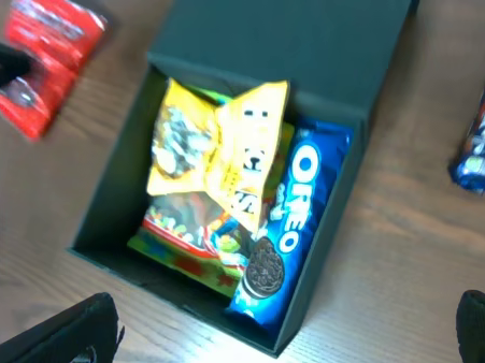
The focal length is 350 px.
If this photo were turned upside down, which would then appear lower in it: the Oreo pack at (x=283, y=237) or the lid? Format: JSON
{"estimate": "the lid"}
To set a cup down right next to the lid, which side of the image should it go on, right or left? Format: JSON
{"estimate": "right"}
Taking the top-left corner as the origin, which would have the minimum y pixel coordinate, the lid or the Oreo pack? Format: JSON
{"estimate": "the lid"}
